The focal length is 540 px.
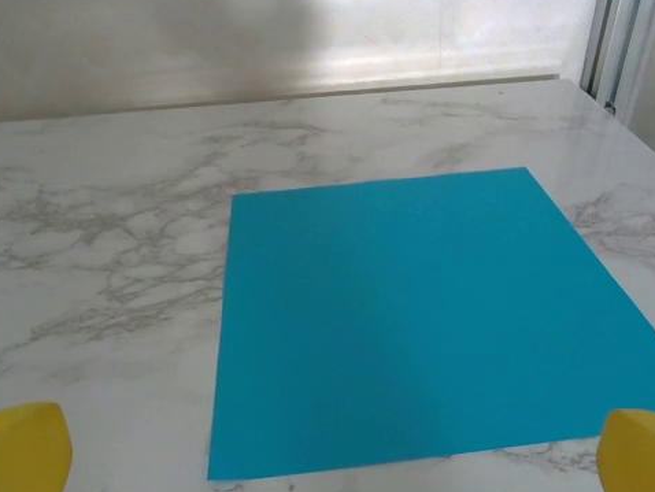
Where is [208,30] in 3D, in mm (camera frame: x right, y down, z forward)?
(-98, -178, 439)

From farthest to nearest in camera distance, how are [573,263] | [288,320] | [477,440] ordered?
1. [573,263]
2. [288,320]
3. [477,440]

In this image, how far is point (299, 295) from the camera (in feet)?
0.89

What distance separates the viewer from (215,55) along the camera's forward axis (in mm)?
452

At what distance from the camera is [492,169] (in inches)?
14.20

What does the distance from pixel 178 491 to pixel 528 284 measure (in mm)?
185

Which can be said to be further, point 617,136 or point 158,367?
point 617,136

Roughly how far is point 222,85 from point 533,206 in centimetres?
28.6

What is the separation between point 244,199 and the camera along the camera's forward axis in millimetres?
346

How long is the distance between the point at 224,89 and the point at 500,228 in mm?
282

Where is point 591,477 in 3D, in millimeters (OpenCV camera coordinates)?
(93, 82, 192)

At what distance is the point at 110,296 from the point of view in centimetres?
28.0

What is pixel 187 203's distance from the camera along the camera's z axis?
13.62 inches

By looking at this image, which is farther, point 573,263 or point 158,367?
point 573,263

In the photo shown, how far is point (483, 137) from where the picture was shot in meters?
0.40

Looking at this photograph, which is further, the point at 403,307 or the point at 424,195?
the point at 424,195

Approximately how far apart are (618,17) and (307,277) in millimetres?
359

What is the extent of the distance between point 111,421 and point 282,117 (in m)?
0.29

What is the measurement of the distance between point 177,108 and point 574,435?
394 millimetres

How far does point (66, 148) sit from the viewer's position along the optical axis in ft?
1.37

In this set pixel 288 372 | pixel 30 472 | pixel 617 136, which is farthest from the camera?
pixel 617 136

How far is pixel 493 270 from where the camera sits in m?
0.28

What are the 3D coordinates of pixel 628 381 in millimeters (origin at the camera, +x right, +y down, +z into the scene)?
(124, 56, 222)
